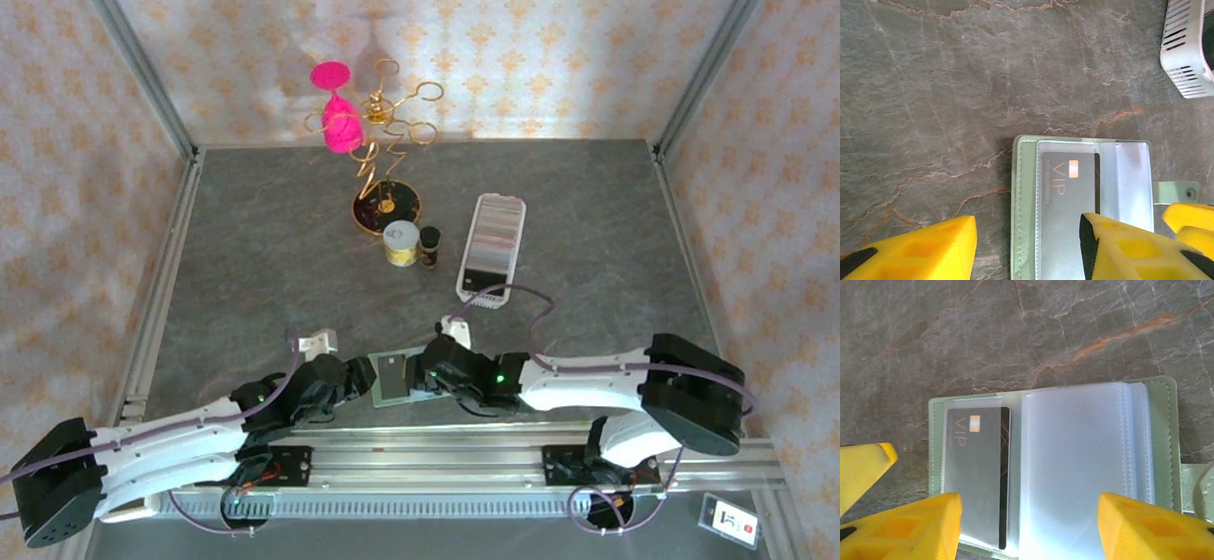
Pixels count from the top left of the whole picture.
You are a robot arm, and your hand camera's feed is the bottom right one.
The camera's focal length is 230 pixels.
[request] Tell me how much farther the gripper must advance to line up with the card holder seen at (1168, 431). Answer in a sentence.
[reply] The remaining forward travel before the fingers are even with the card holder seen at (1168, 431) is 2.6 centimeters.
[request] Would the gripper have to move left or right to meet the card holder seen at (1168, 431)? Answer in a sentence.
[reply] In the photo, the card holder seen at (1168, 431) is found to the right of the gripper.
